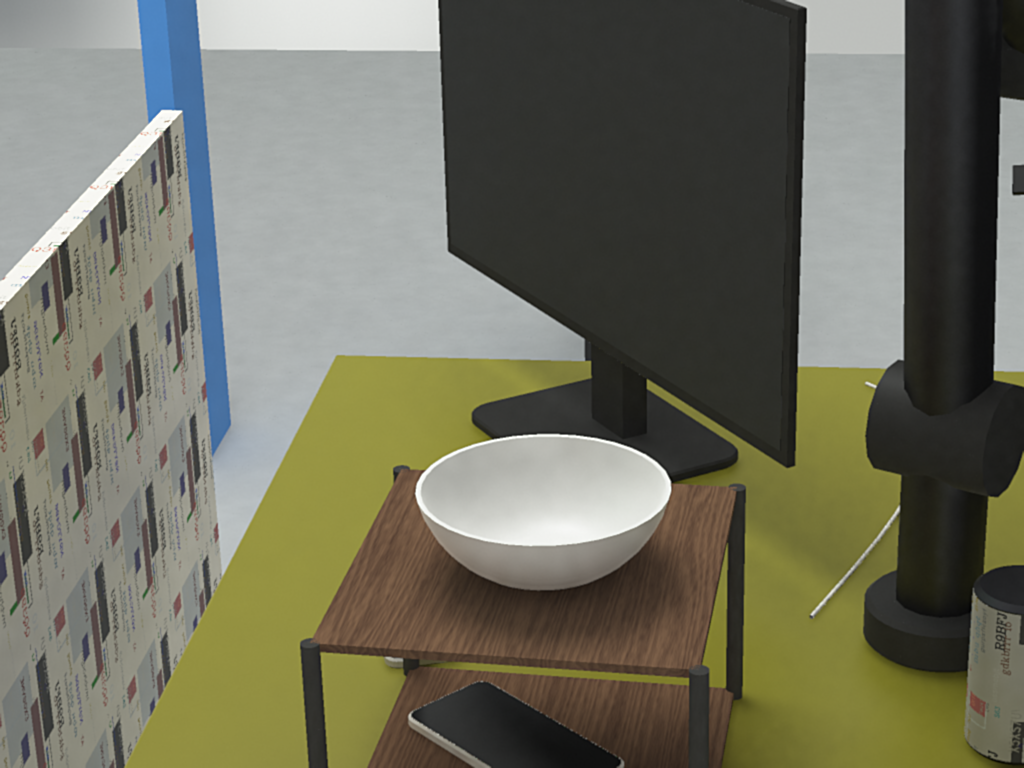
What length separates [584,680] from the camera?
1.63 m

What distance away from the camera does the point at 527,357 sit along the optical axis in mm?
4061

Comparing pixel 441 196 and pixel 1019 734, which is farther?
pixel 441 196

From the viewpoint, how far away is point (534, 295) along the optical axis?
81.83 inches

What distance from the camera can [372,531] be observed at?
1506 millimetres

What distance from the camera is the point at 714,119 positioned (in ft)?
5.71

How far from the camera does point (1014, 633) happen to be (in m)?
1.48

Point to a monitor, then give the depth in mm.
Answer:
[637, 209], 1875 mm

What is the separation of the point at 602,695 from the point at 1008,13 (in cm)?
54.9

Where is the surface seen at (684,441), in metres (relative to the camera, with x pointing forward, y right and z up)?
(1.997, 0.152, -0.051)

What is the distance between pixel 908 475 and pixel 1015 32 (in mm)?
326

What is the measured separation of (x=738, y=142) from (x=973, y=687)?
0.45 meters

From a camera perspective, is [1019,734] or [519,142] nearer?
[1019,734]

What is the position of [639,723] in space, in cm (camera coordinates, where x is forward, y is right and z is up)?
(157.6, 8.9, -23.7)

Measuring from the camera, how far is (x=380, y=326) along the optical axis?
421.9 centimetres

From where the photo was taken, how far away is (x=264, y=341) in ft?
13.66

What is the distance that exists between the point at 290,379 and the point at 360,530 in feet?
7.02

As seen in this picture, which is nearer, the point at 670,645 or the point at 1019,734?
the point at 670,645
